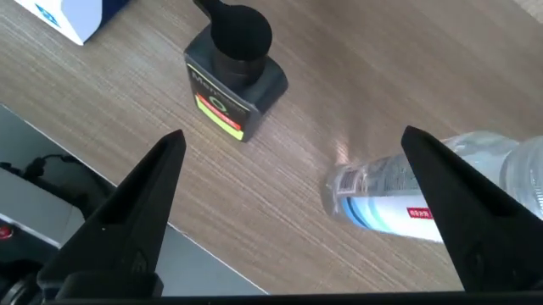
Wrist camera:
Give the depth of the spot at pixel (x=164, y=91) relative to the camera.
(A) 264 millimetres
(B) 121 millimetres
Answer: A
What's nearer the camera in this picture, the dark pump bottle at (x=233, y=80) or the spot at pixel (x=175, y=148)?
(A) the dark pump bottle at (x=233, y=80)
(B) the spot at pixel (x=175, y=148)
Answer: B
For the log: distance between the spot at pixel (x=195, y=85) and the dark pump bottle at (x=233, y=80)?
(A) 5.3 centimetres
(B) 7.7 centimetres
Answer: A
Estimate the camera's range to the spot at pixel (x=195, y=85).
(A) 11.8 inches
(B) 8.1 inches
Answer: B
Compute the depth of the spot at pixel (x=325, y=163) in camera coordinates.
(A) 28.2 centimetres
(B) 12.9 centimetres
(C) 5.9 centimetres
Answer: A
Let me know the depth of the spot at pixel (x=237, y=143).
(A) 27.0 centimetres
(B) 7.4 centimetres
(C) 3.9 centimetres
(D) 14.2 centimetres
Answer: A
